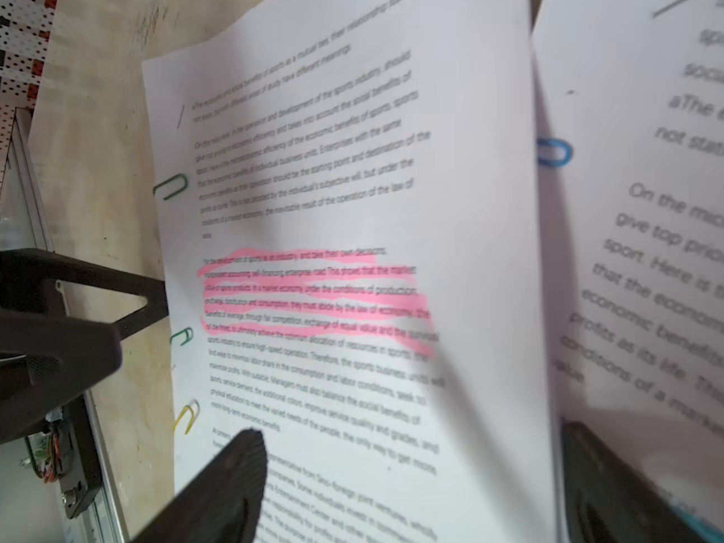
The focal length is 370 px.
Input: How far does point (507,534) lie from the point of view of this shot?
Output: About 110 mm
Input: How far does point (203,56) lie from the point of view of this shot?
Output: About 208 mm
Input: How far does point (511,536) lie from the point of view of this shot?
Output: About 109 mm
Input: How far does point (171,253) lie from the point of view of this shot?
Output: About 239 mm
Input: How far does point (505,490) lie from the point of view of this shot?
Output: About 110 mm
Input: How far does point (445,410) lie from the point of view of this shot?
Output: About 121 mm
